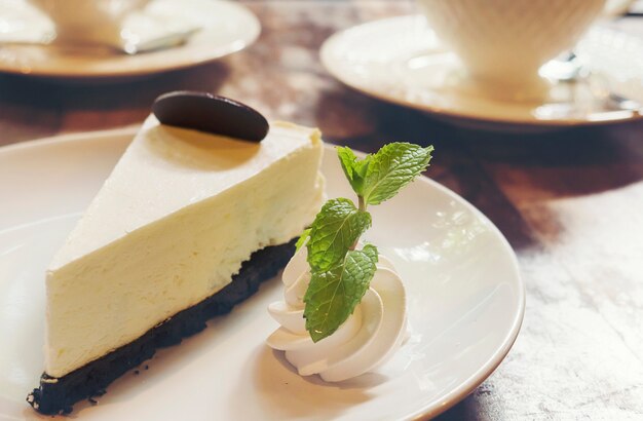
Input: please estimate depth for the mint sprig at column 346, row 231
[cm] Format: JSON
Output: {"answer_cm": 29.6}
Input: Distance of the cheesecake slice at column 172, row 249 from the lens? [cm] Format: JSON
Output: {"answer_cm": 32.2}
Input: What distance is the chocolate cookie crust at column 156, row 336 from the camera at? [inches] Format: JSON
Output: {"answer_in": 12.7}
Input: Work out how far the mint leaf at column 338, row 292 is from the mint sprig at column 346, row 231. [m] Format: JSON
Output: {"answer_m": 0.017}
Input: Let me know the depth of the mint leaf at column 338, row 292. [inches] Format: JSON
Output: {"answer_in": 11.5}
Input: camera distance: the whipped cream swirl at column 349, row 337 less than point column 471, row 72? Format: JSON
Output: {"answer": true}
